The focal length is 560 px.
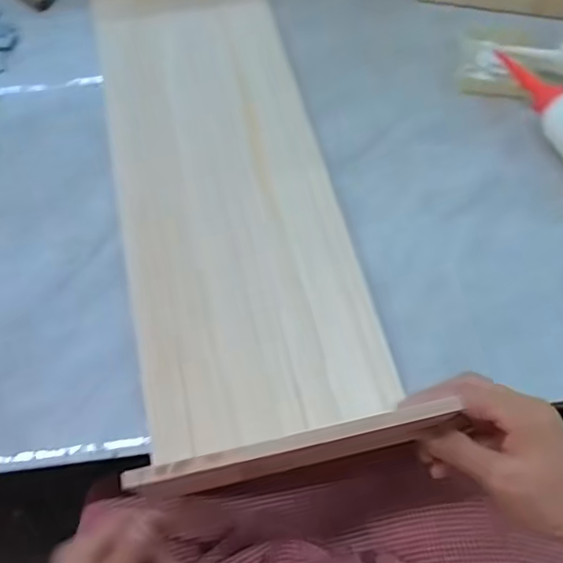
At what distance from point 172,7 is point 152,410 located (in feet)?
1.461

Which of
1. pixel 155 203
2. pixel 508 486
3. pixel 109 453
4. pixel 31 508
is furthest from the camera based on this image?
pixel 31 508

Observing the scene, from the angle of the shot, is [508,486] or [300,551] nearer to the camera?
[508,486]

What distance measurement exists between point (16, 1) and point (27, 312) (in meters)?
0.390

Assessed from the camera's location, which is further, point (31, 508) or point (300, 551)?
point (31, 508)

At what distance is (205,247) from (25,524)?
3.067 ft

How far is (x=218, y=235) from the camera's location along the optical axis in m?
0.493

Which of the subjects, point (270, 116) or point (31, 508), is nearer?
point (270, 116)

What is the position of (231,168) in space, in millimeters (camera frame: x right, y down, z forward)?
(-49, -109, 524)

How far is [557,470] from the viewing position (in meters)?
0.333

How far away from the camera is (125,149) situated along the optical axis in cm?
52.5

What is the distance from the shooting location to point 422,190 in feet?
1.737

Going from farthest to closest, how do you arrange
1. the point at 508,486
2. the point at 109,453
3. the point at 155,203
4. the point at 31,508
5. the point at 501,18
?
the point at 31,508
the point at 501,18
the point at 155,203
the point at 109,453
the point at 508,486

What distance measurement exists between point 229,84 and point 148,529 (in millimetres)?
416

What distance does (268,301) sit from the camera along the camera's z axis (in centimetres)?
47.0

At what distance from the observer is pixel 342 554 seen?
1.700ft

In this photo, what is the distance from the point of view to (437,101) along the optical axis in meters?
0.557

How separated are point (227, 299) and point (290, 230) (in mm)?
84

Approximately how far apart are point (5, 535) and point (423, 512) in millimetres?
917

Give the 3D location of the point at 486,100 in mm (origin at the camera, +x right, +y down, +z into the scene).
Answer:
(200, -179, 553)

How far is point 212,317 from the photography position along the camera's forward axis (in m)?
0.463

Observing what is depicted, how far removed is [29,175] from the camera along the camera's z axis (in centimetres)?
52.5

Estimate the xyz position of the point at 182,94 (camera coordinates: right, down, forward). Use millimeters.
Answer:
(-103, -194, 558)
